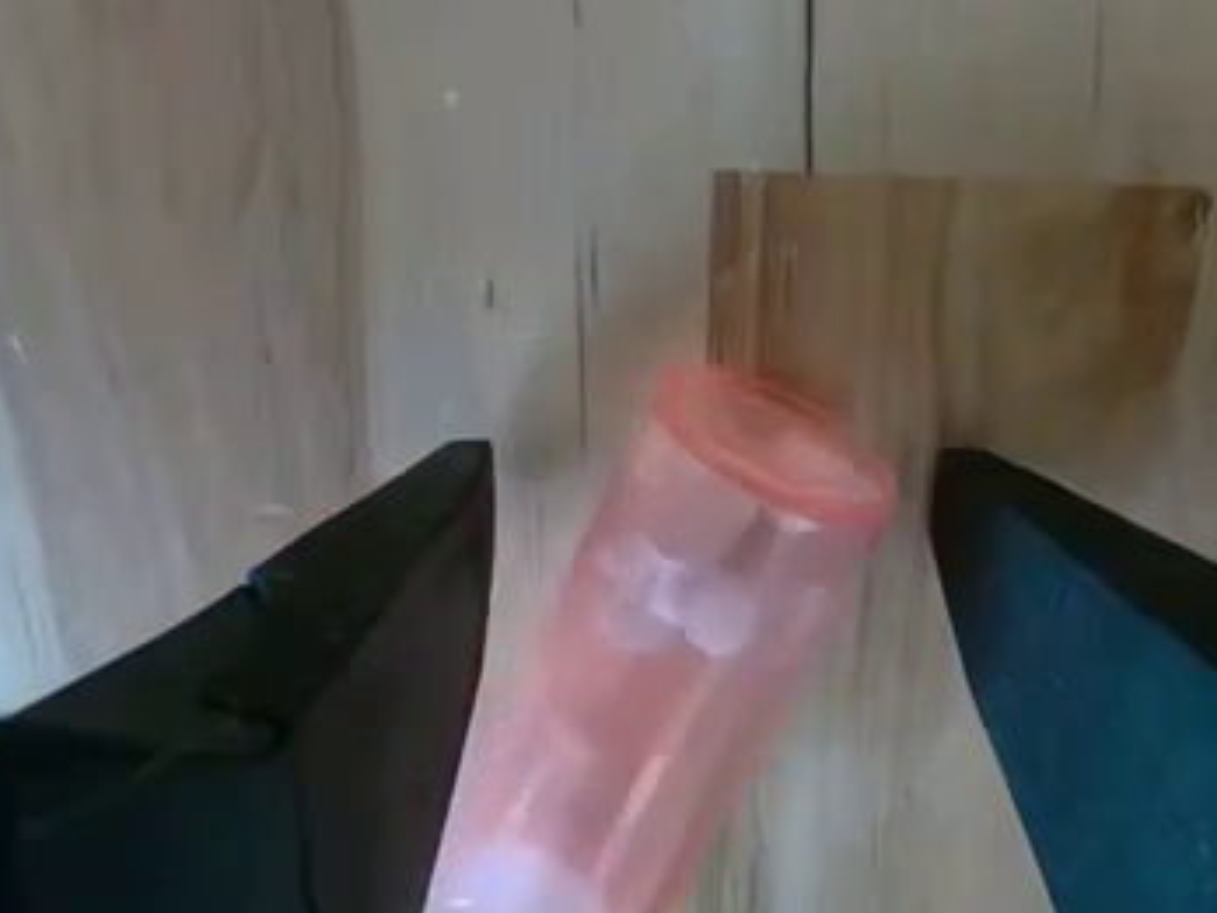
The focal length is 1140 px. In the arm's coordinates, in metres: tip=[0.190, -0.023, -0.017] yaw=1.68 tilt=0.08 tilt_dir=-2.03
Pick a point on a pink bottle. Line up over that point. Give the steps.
Pink bottle: at (648, 683)
Going straight down, the gripper lands at: (741, 500)
Error right in the image ≈ -0.009 m
Error up in the image ≈ -0.020 m
Image right, in the arm's axes = (cos(yaw), sin(yaw)) = (cos(1.68), sin(1.68)) = (-0.109, 0.994)
Image up, in the arm's axes = (-sin(yaw), cos(yaw)) = (-0.994, -0.109)
Move = error right · image right + error up · image up = -0.009 · (-0.109, 0.994) + (-0.020) · (-0.994, -0.109) = (0.021, -0.007) m
Target = tip + move = (0.190, -0.023) + (0.021, -0.007) = (0.211, -0.030) m
Length of the move = √(0.021² + (-0.007)²) = 0.022 m
Lined up before the move (within 0.02 m)? 0.022 ≥ 0.02, so no
